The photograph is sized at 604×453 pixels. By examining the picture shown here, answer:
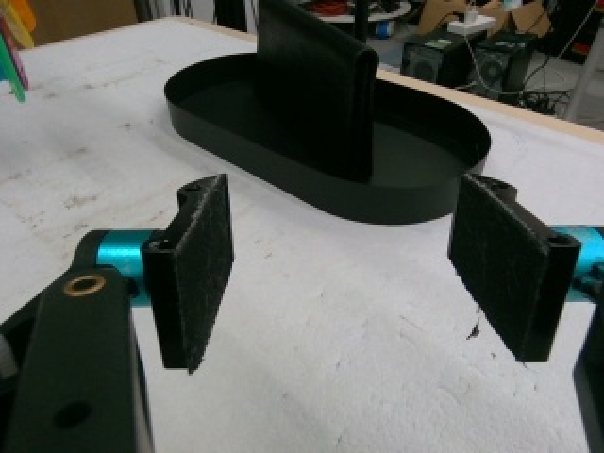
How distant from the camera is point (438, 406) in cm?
17.2

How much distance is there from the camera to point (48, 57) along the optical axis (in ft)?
1.759

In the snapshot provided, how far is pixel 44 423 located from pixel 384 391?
15.3 centimetres

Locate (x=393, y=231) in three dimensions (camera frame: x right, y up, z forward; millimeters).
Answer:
(58, -3, 259)

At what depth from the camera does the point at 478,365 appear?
0.186 meters

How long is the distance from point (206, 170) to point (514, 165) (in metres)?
0.240

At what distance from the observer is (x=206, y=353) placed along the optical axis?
194 millimetres

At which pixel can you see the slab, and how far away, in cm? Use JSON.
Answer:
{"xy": [316, 89], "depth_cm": 30.0}

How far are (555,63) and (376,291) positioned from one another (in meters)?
2.607

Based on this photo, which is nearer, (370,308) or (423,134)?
(370,308)

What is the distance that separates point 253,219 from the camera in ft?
0.886

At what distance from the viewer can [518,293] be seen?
3.19 inches

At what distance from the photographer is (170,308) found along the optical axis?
79 mm

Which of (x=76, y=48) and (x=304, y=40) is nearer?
(x=304, y=40)

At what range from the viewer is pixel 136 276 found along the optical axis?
0.270ft

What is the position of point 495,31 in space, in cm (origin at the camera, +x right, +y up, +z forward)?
(83.5, 84.2, 174.2)

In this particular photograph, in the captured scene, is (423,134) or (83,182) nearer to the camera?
(83,182)
